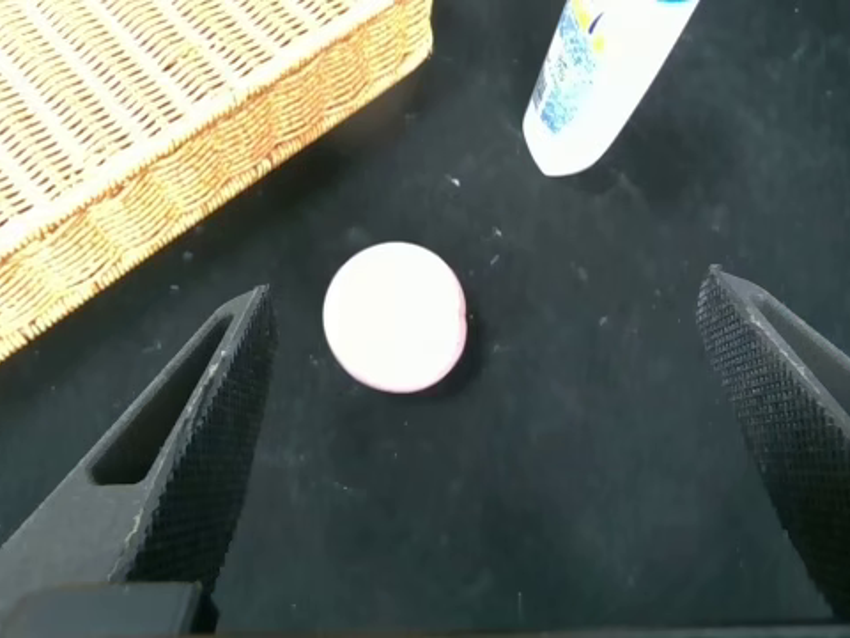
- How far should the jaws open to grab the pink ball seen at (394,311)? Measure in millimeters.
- 63mm
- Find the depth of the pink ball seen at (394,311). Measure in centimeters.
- 25.4cm
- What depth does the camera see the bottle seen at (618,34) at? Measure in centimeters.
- 22.3cm
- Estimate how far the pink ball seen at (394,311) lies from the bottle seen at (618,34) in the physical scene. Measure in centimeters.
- 14.4cm
